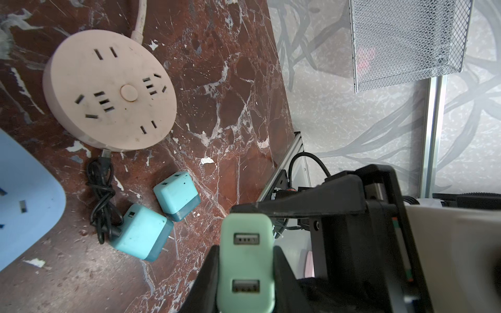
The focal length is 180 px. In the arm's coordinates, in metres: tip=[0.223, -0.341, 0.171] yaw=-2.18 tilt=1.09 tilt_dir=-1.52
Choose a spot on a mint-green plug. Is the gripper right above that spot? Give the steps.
Mint-green plug: at (246, 270)
Spot straight below the gripper: (127, 222)
Offset right in the image ≈ -0.014 m (measured in the arm's xy plane; from this camera angle, the point appears right of the landing spot)
Offset up in the image ≈ 0.000 m
Image right, in the arm's axes = (cos(yaw), sin(yaw)) = (cos(-2.18), sin(-2.18)) = (-0.572, -0.820)
Image up, in the arm's axes = (-sin(yaw), cos(yaw)) = (0.820, -0.572)
Move = offset right × image right + offset up × image up = -0.014 × (-0.572, -0.820) + 0.000 × (0.820, -0.572) = (0.008, 0.011) m
Goal = tip + move = (0.223, -0.341) + (0.008, 0.011) = (0.231, -0.330) m
Distance to move = √(0.008² + 0.011²) = 0.014 m
Lined up (within 0.02 m)? 0.014 < 0.02, so yes
